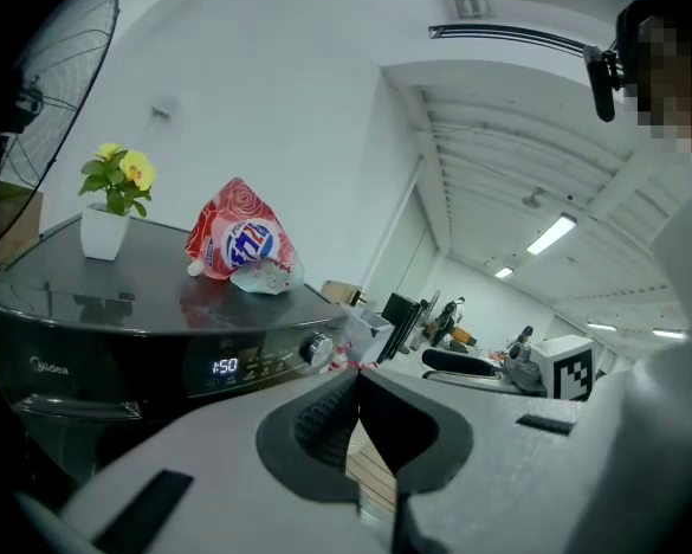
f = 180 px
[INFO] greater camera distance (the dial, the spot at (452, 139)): spot at (452, 139)
